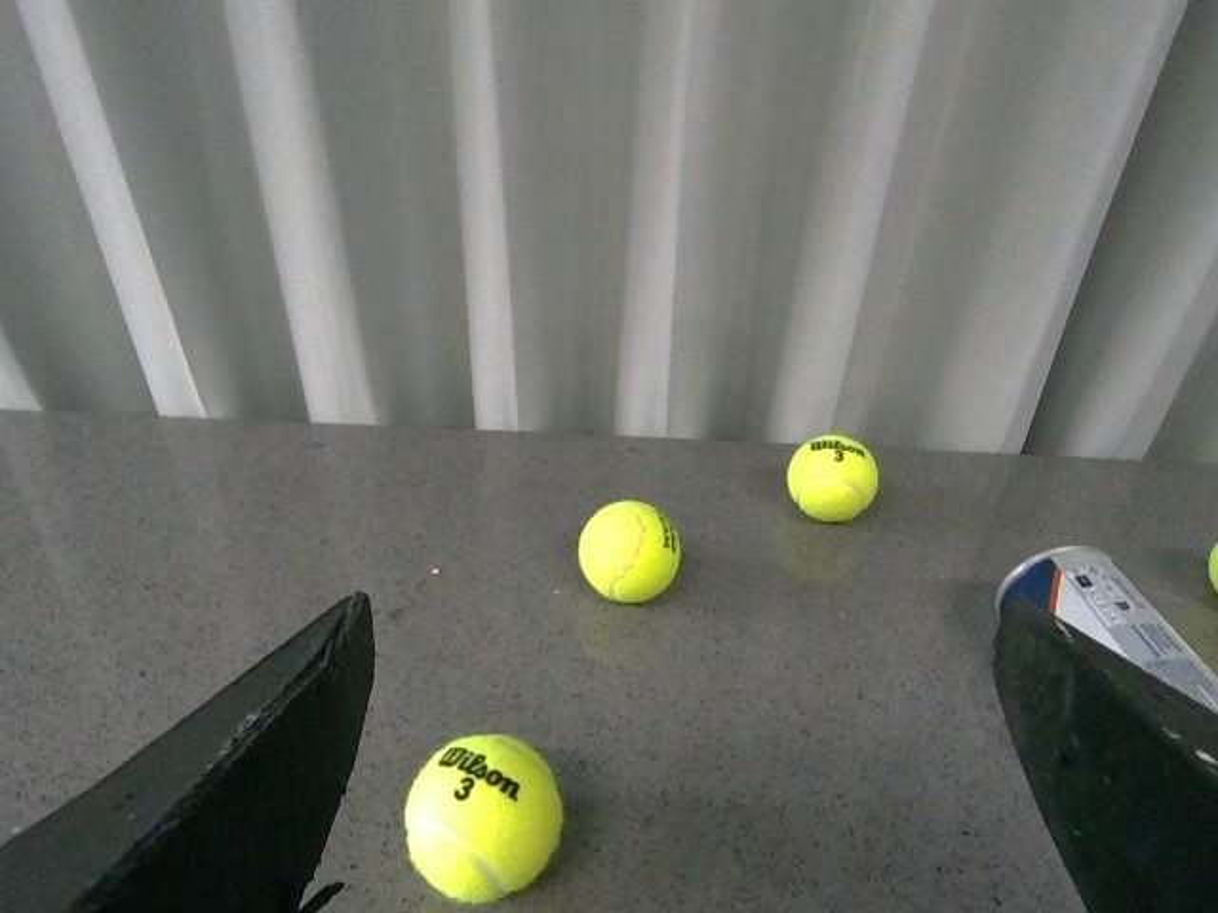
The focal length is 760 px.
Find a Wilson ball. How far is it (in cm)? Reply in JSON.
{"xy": [484, 816], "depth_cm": 30.7}
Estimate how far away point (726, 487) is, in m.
0.641
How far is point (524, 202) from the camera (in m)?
0.592
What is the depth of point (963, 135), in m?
0.582
